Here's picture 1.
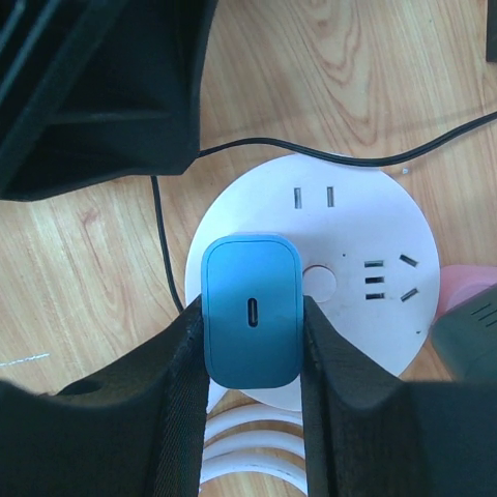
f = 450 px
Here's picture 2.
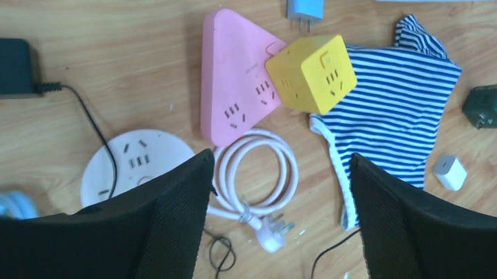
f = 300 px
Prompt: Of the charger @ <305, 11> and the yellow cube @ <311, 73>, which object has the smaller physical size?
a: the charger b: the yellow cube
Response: a

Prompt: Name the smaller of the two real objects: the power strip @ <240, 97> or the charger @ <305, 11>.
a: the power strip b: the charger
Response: b

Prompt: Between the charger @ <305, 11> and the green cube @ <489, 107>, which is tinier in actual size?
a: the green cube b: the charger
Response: b

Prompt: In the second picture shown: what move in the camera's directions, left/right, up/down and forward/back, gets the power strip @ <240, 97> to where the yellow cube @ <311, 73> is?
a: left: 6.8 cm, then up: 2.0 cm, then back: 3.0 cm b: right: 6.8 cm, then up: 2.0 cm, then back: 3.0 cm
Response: b

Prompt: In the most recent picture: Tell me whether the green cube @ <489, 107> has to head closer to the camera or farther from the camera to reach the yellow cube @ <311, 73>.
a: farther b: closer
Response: b

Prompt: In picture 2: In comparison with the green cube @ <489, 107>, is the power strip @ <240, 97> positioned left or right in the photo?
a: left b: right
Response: a

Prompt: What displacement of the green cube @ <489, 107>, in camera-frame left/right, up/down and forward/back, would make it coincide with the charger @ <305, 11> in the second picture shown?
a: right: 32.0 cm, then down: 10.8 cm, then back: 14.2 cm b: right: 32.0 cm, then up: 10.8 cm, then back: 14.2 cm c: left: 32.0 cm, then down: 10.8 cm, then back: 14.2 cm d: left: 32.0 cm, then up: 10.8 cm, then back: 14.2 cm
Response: d

